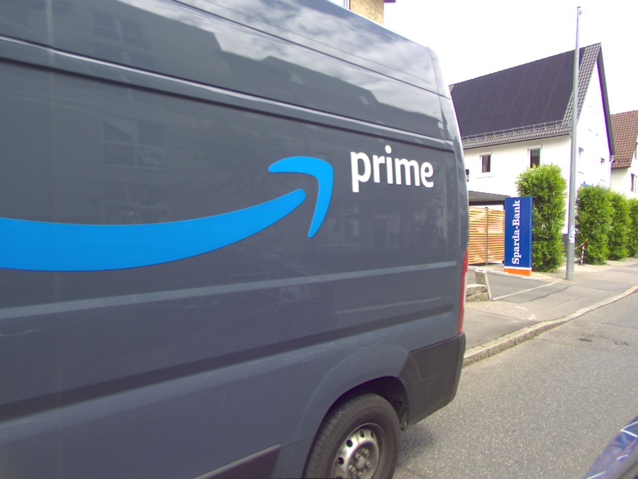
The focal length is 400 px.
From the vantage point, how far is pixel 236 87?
1464mm

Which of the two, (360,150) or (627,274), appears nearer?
(360,150)

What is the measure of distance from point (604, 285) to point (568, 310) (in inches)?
190

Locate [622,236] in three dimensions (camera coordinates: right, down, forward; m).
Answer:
(16.42, -0.15, 21.61)

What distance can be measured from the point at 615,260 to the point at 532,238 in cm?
1131

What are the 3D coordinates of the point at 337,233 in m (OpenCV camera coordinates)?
(0.08, -0.03, 1.84)

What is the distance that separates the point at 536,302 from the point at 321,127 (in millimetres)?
8561

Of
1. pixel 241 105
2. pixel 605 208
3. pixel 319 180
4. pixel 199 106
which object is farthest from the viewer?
pixel 605 208

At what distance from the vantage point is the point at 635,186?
34.2 m

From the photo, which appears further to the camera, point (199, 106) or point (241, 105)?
point (241, 105)

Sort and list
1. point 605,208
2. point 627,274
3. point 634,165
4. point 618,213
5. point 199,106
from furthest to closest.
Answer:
point 634,165, point 618,213, point 605,208, point 627,274, point 199,106

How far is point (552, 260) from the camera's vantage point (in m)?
14.1

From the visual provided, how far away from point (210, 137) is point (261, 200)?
0.34 metres

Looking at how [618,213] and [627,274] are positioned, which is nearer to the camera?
[627,274]

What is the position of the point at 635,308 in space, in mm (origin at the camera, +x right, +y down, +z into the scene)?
(6624, 1396, 8382)

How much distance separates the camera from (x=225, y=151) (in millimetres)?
1422

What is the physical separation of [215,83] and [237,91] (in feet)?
0.28

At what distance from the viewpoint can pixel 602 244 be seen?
1844 cm

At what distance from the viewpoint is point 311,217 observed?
1928 millimetres

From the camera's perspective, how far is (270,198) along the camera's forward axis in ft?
5.52

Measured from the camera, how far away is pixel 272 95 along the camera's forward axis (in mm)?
1564

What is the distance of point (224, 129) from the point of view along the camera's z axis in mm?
1412

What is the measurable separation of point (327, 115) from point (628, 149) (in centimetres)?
4257
